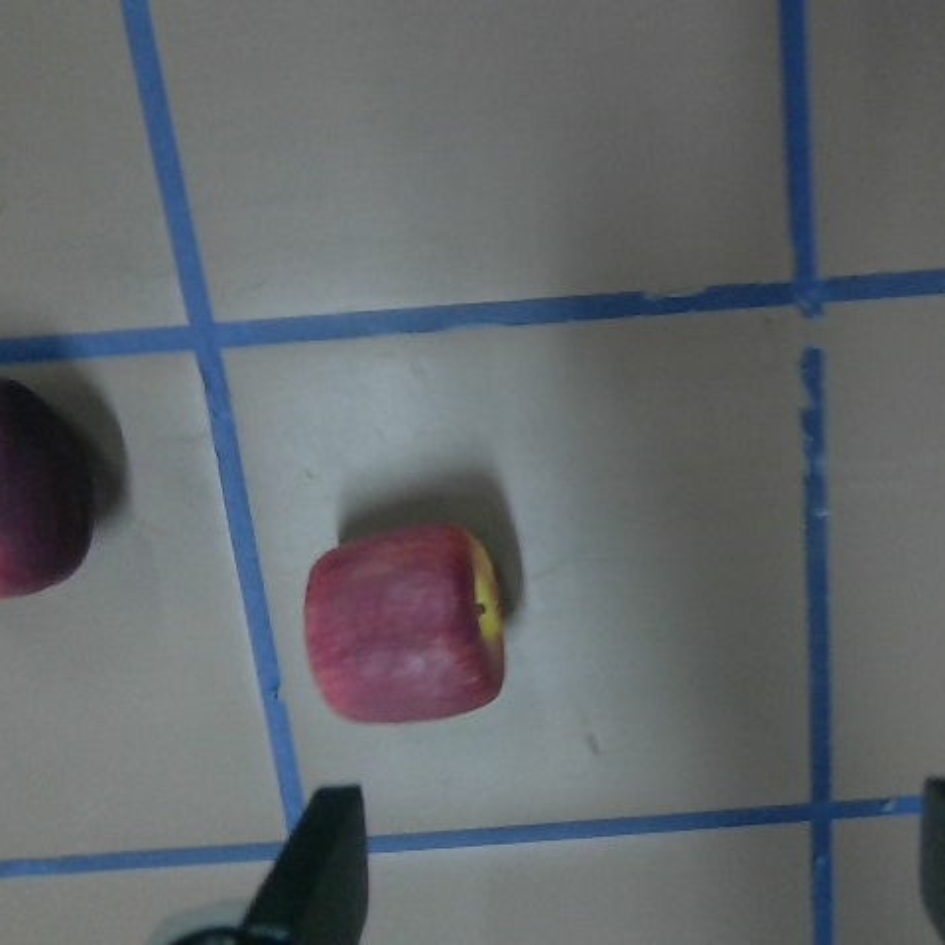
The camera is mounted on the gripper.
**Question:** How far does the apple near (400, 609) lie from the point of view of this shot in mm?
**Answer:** 328 mm

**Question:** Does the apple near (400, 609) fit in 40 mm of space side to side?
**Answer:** no

